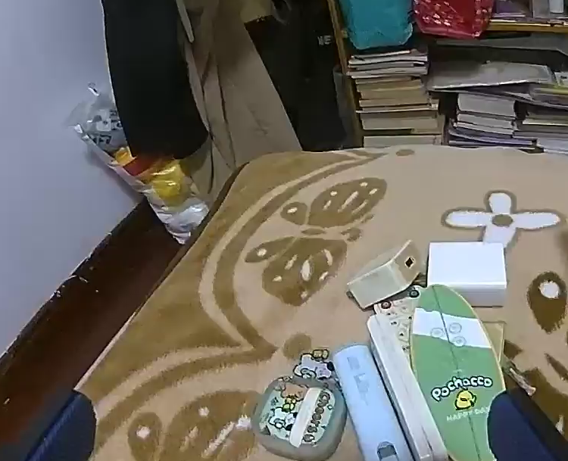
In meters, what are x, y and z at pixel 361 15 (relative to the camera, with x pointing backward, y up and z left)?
(-0.969, 0.488, -0.173)

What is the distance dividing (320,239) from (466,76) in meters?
0.798

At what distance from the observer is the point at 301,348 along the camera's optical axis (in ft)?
1.155

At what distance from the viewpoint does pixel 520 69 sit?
0.989 metres

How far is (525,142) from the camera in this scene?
1.060m

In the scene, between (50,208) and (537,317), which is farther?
(50,208)

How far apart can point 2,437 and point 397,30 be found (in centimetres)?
131.7

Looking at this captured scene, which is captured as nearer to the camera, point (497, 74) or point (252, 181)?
point (252, 181)

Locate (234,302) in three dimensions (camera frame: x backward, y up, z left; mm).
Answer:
(-430, -67, 46)

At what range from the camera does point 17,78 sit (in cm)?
95.0

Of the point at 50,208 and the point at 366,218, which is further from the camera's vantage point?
the point at 50,208

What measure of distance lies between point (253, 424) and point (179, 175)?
0.946 meters

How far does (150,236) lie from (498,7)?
115.2cm

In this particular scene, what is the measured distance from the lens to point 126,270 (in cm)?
129.2

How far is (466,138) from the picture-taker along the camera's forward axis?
1113 mm

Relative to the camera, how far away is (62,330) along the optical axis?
43.78 inches

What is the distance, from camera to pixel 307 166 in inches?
23.91
